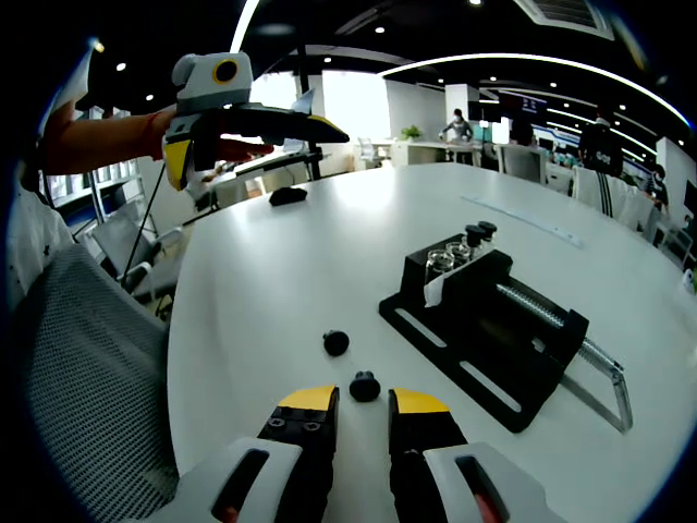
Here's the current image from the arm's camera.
Tell me the distance from the viewpoint to the point at column 371, row 401. Answer in a sentence.
=> Its depth is about 12.7cm.
Tell which is farther away: the point at column 513, row 138 or the point at column 374, row 320. Answer in a sentence.
=> That would be the point at column 513, row 138.
Measured from the camera, is the point at column 231, row 429 farther than the point at column 230, row 133?
=> No.
